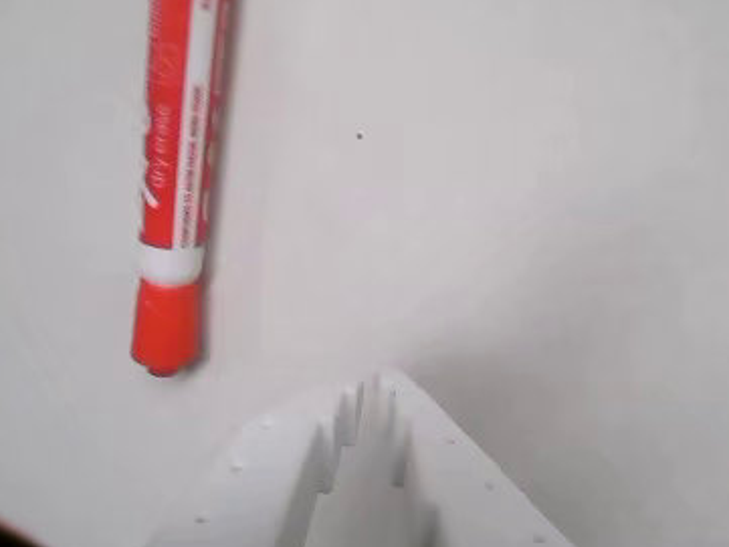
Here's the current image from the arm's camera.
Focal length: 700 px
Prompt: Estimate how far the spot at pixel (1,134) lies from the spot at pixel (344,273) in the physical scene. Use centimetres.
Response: Roughly 11.3 centimetres

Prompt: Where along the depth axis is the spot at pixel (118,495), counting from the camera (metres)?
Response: Roughly 0.244 metres

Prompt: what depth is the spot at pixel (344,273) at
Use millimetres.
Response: Roughly 212 millimetres

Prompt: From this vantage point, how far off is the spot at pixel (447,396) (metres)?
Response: Roughly 0.217 metres

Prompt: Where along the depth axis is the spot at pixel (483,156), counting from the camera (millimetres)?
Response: Roughly 199 millimetres

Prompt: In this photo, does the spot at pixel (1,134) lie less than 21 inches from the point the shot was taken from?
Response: Yep

